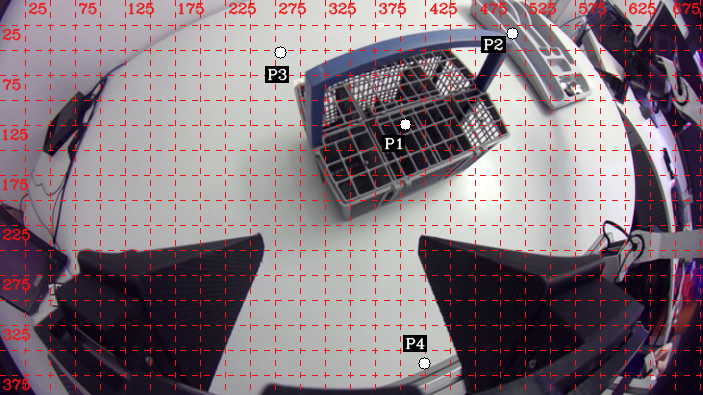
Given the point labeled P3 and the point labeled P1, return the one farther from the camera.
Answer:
the point labeled P3
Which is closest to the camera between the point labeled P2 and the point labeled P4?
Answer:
the point labeled P4
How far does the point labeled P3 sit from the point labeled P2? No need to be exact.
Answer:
58 cm
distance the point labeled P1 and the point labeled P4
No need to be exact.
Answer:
32 cm
